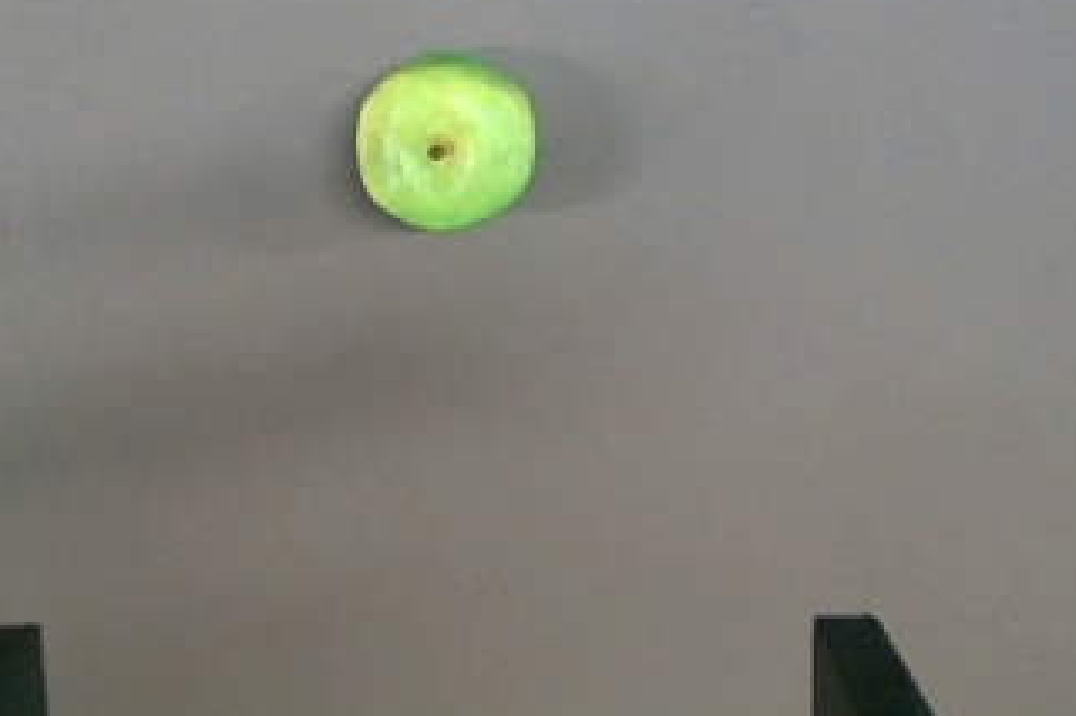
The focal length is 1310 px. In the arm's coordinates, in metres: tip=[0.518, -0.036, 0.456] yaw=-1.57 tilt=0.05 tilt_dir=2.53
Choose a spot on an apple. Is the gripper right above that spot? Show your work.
Apple: pixel (448, 139)
Spot straight below the gripper: (509, 164)
Gap right in the picture ≈ -0.026 m
Gap up in the picture ≈ 0.011 m
Picture right, in the arm's axes = (cos(yaw), sin(yaw)) = (cos(-1.57), sin(-1.57)) = (0.001, -1.000)
Picture up, in the arm's axes = (-sin(yaw), cos(yaw)) = (1.000, 0.001)
Move = gap right · picture right + gap up · picture up = -0.026 · (0.001, -1.000) + 0.011 · (1.000, 0.001) = (0.011, 0.026) m
New position = tip + move = (0.518, -0.036) + (0.011, 0.026) = (0.529, -0.010) m
Distance to move = √(0.011² + 0.026²) = 0.028 m
Lined up (within 0.02 m)? 0.028 ≥ 0.02, so no
